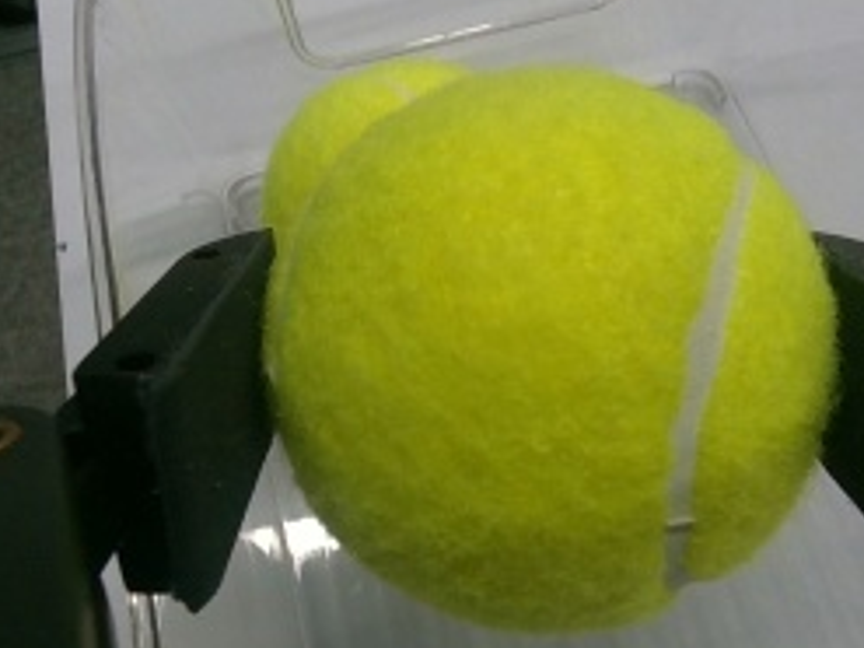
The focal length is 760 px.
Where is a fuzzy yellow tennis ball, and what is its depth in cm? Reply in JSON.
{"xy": [550, 327], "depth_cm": 7.6}
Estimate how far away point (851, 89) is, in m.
0.218
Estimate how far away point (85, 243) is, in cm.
20.8
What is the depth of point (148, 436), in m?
0.075
